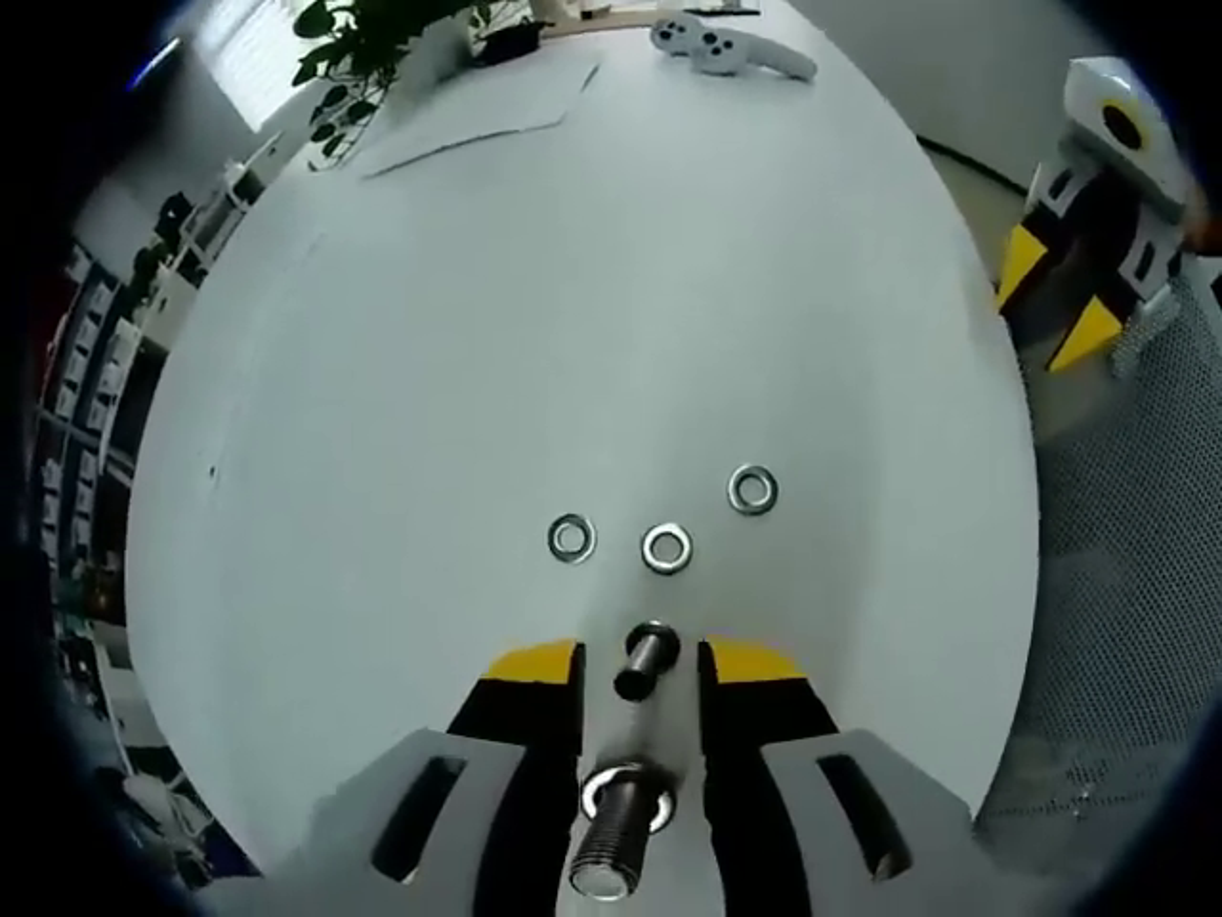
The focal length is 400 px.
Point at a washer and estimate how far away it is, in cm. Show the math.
Pixel: (749, 472)
Opposite edges: (753, 465), (753, 514)
Size in the image = 514 - 465 = 49 px
Real size ≈ 2.0 cm
Distance = focal length · real size / size in the image = 400 · 2.0 / 49 = 16.3 cm
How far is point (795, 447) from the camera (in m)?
0.155
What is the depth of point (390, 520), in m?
0.171
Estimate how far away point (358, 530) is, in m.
0.173
